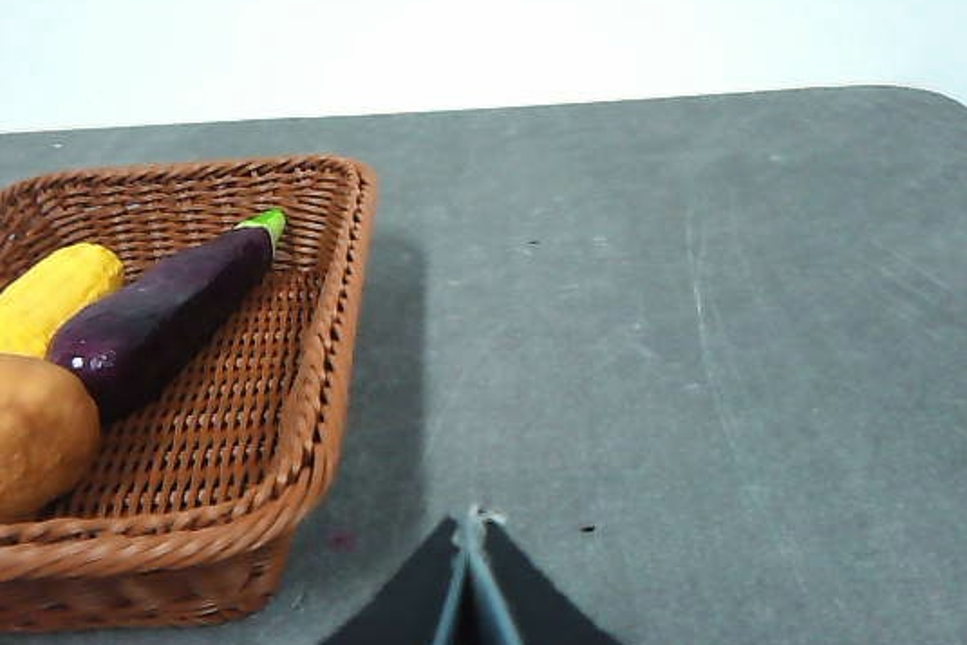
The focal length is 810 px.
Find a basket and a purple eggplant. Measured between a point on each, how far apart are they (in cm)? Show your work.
Basket: at (170, 537), depth ≈ 20.9 cm
Purple eggplant: at (127, 344), depth ≈ 31.4 cm
Difference in the image plane ≈ 7.8 cm
Depth difference = 31.4 − 20.9 = 10.5 cm
Distance = √(difference in the image plane² + depth difference²) = √(7.8² + 10.5²) = 13.1 cm
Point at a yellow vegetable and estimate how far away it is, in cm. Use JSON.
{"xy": [18, 324], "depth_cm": 32.0}
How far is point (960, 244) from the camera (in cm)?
45.9
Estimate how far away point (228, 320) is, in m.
0.40
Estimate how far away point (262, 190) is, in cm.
43.5
